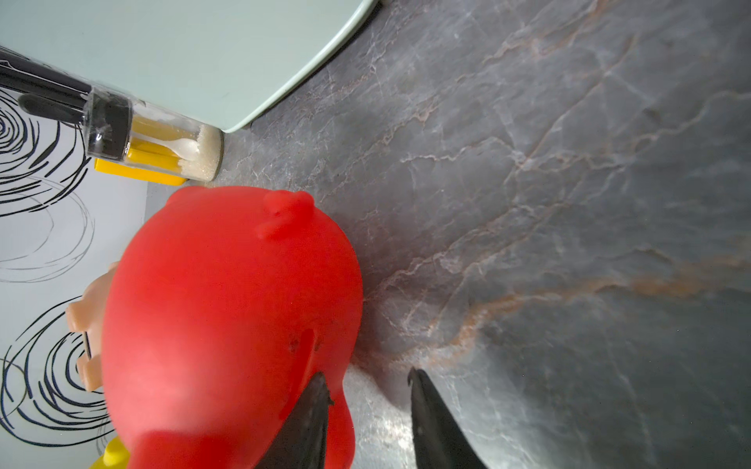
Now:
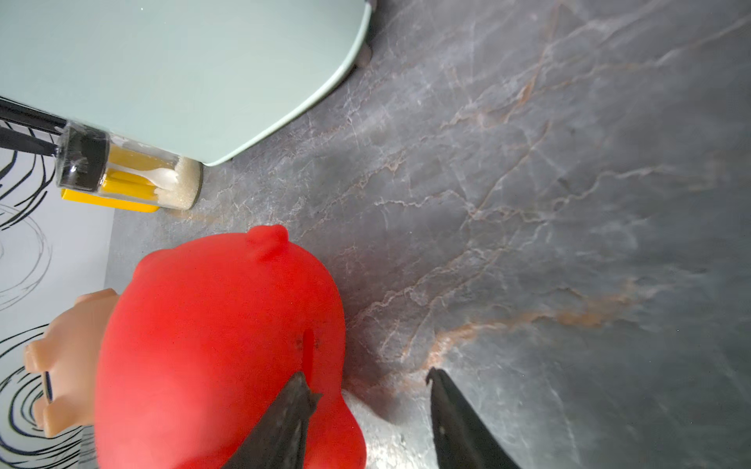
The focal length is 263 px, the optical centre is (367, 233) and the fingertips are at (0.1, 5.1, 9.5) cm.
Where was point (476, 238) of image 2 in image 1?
[524, 193]
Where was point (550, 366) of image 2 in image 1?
[620, 345]
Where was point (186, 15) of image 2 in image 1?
out of view
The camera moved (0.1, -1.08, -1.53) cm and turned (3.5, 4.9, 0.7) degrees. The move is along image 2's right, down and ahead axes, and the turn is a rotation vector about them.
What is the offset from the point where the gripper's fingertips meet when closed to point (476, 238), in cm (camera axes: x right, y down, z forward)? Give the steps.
Same point in image 1: (524, 193)
Lens distortion: small, but non-square pixels can throw off triangulation
Estimated depth ≈ 12.1 cm
Right of the camera = (x - centre x) · depth / focal length = (476 - 367) · 12.1 / 263 = 5.0 cm
Down from the camera = (y - centre y) · depth / focal length = (238 - 233) · 12.1 / 263 = 0.2 cm
Offset = (right, down, depth) - fingertips = (5.0, 0.2, 12.1) - (0.1, 5.1, 9.5) = (4.9, -4.9, 2.6) cm
Between the fingers? no
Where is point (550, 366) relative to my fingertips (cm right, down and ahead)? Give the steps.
Same point in image 1: (620, 345)
Lens distortion: small
Corrected for the turn = (620, 345) rotated by (-3.5, -4.9, -0.7) degrees = (587, 352)
Parallax in x = 587 - 550 = 37 px
Pixels from centre = 587 - 367 = 220 px
Depth = (focal length · move right - pixels from centre · move ahead) / parallax = (263 · 0.1 - 220 · (-1.53)) / 37 = (26.3 - (-336.6)) / 37 = 362.9 / 37 = 9.8 cm
Right of the camera ≈ 6.9 cm
Down from the camera ≈ 4.6 cm
Offset = (right, down, depth) - fingertips = (6.9, 4.6, 9.8) - (0.1, 5.1, 9.5) = (6.8, -0.5, 0.3) cm
Between the fingers? no
